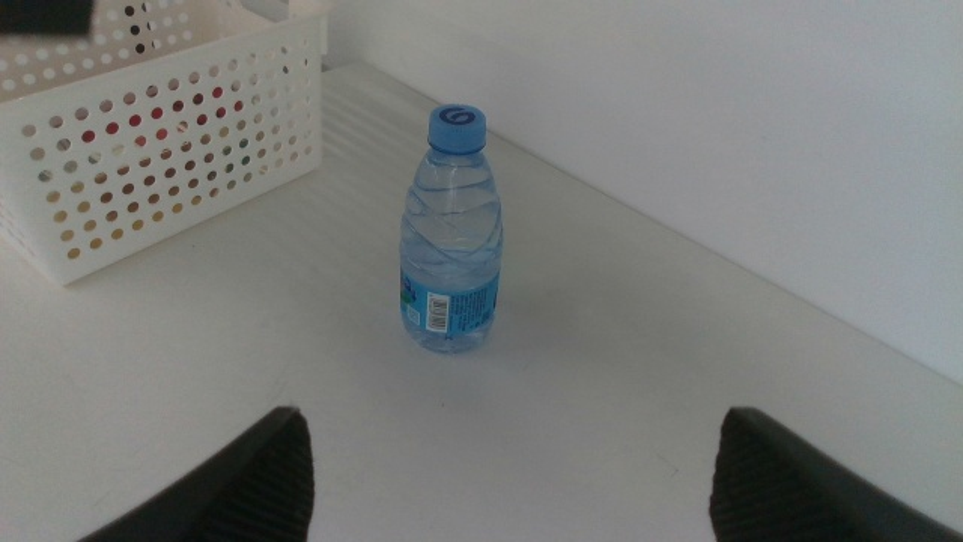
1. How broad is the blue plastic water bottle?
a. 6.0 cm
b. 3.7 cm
a.
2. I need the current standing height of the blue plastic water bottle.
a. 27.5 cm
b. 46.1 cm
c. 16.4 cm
c.
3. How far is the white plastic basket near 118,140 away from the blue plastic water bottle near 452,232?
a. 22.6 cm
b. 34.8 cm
a.
